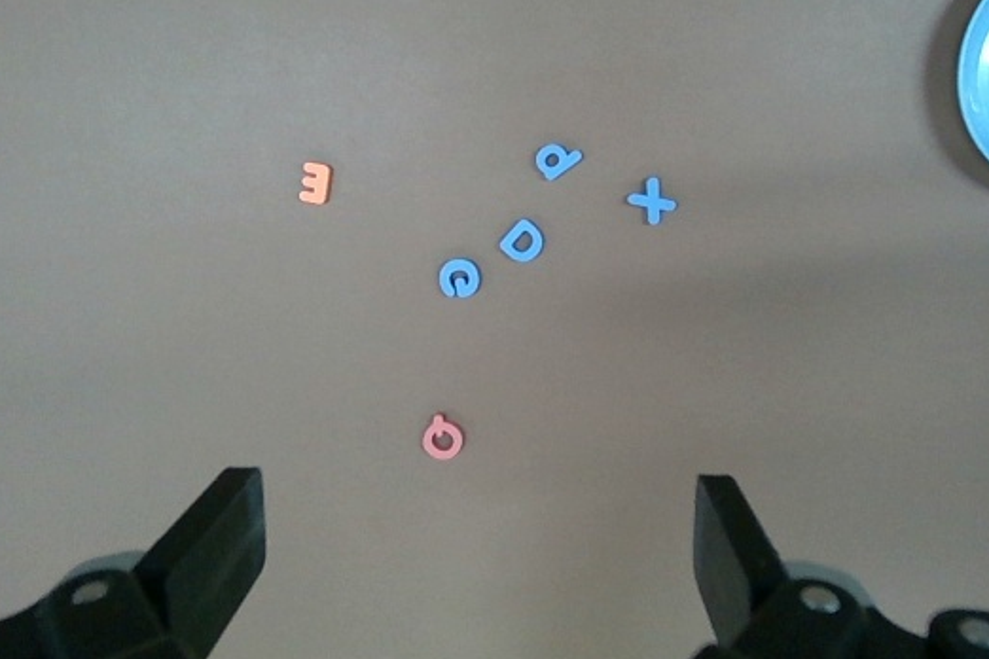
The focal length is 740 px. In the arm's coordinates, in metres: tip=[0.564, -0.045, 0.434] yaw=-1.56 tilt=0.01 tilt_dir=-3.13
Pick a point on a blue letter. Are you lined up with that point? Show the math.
Blue letter: pixel (523, 228)
Going straight down, the gripper lands at: (515, 255)
Gap right in the picture ~ 0.007 m
Gap up in the picture ~ 0.023 m
Picture right, in the arm's axes = (cos(yaw), sin(yaw)) = (cos(-1.56), sin(-1.56)) = (0.011, -1.000)
Picture up, in the arm's axes = (-sin(yaw), cos(yaw)) = (1.000, 0.011)
Move = gap right * picture right + gap up * picture up = 0.007 * (0.011, -1.000) + 0.023 * (1.000, 0.011) = (0.023, -0.007) m
Target = tip + move = (0.564, -0.045) + (0.023, -0.007) = (0.587, -0.052) m
Distance to move = sqrt(0.023**2 + (-0.007)**2) = 0.024 m
Lined up (within 0.02 m)? 0.024 >= 0.02, so no
